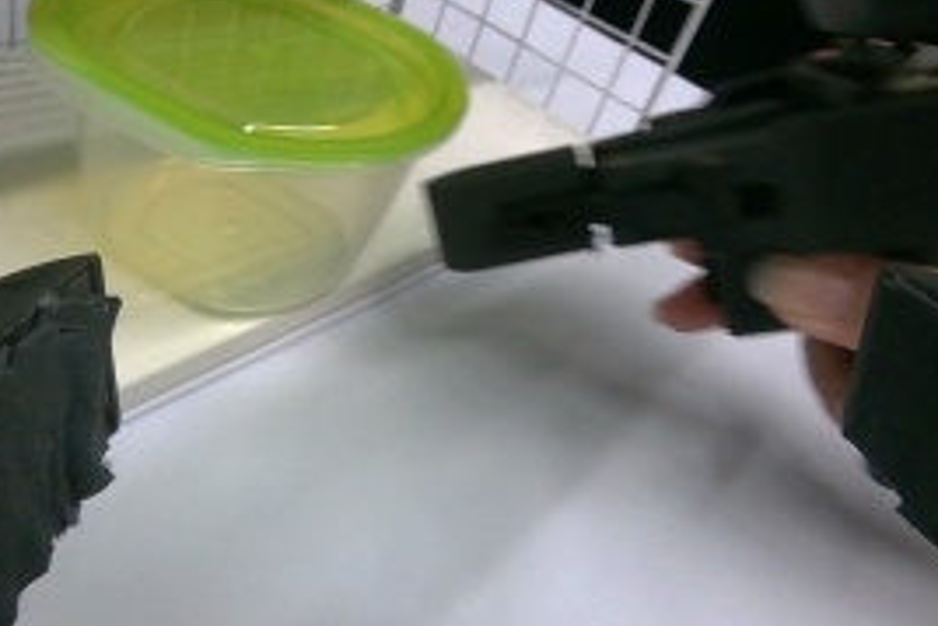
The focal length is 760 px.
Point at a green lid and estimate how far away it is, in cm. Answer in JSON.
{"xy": [257, 61], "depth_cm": 20.5}
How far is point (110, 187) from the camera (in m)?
0.183
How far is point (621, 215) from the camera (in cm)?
17.3
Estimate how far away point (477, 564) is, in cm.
18.1
